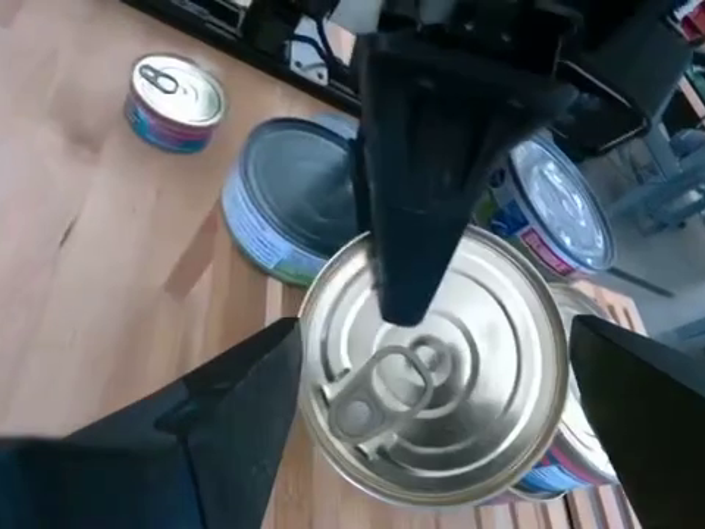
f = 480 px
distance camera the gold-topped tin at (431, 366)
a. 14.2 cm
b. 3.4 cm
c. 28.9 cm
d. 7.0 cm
a. 14.2 cm
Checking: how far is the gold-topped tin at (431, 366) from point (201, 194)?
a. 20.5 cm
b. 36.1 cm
b. 36.1 cm
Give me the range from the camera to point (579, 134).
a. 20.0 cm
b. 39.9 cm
a. 20.0 cm
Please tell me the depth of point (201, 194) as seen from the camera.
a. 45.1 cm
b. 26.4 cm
a. 45.1 cm
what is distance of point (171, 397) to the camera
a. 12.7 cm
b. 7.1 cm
b. 7.1 cm
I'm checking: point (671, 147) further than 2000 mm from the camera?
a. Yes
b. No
a. Yes
